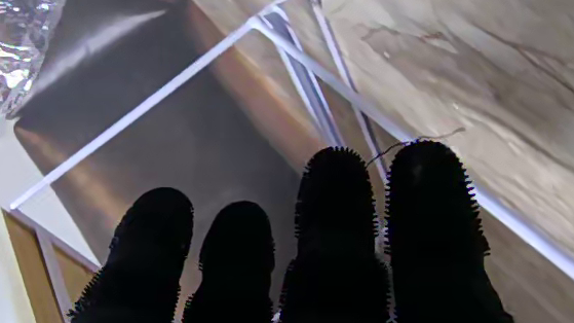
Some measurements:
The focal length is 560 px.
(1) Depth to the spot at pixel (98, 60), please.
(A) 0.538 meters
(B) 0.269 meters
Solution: A
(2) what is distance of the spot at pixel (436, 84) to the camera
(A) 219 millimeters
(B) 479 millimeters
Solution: A
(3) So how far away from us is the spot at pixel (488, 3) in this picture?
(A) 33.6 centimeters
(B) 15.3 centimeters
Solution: B
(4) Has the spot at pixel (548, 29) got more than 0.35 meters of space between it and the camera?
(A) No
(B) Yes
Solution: A
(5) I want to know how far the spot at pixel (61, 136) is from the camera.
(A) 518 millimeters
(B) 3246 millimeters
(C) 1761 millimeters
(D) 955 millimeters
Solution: A
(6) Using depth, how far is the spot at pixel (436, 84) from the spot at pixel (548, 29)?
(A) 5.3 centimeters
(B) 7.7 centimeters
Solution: B
